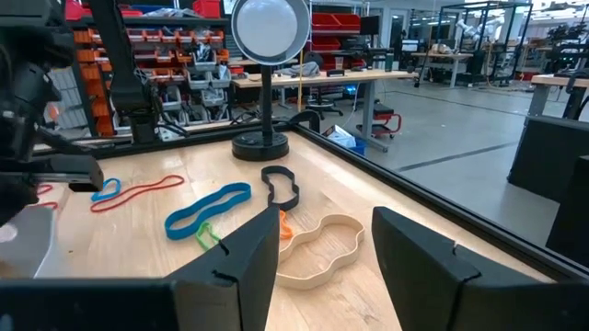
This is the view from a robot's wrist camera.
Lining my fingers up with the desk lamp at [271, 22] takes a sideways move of 0.050 metres to the left.
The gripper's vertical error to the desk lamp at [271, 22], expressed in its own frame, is 0.103 metres up.
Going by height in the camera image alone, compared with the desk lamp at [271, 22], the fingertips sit lower.
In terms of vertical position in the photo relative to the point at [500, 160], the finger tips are further down.
